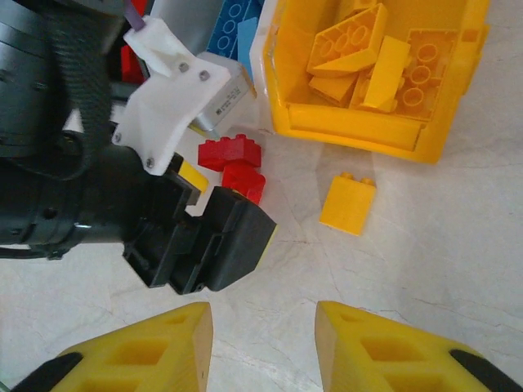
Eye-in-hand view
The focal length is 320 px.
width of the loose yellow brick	3.4 centimeters
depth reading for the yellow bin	21.9 centimeters
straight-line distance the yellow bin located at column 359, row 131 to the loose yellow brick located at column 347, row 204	5.5 centimeters
